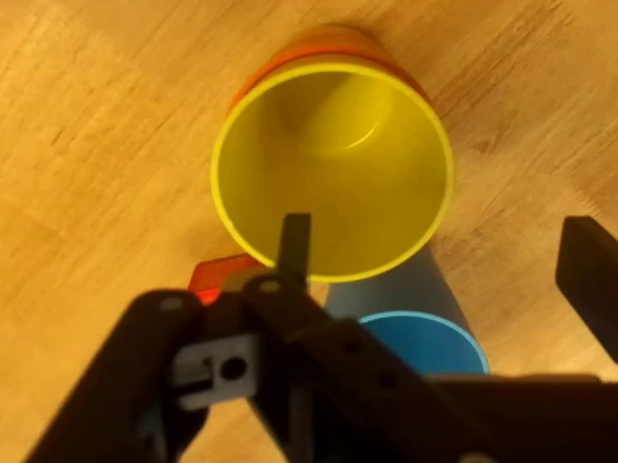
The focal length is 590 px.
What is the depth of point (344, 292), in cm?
27.7
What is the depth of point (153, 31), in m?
0.274
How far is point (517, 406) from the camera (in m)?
0.090
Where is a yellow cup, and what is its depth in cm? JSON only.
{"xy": [332, 146], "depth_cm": 28.6}
